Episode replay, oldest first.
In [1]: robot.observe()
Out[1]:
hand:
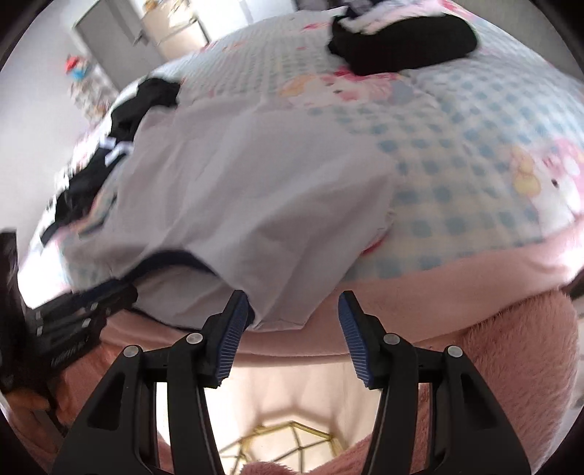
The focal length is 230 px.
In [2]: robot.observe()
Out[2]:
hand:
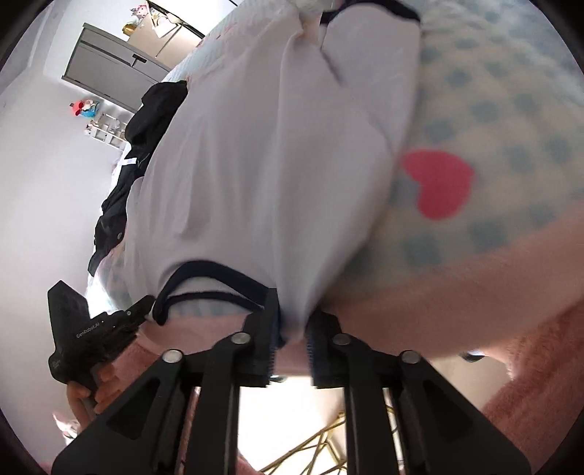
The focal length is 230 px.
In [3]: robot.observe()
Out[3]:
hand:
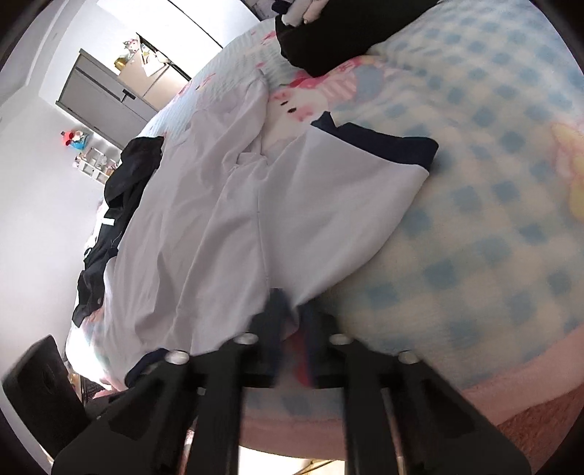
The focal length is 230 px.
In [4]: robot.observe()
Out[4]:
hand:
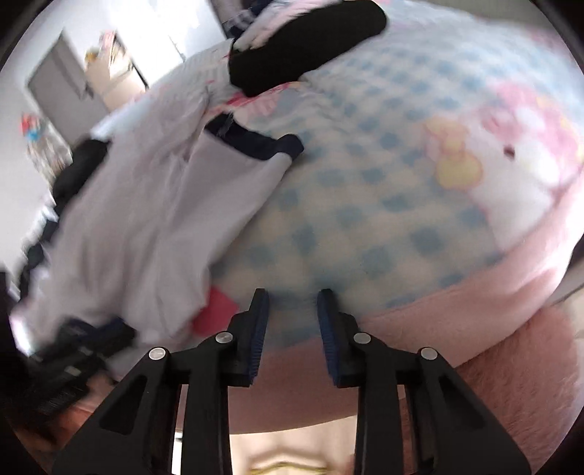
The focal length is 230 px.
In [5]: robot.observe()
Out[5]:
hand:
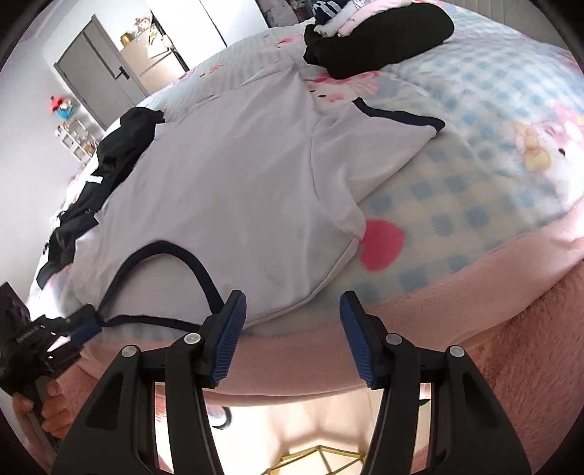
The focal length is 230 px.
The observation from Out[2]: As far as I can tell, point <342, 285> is 4.6 in from the camera.
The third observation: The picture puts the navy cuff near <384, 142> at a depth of 4.5 in.
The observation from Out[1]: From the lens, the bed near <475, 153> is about 6.1 in away.
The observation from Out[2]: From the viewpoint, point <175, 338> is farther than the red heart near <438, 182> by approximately 2.8 in.
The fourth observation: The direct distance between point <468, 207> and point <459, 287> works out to 1.7 in.
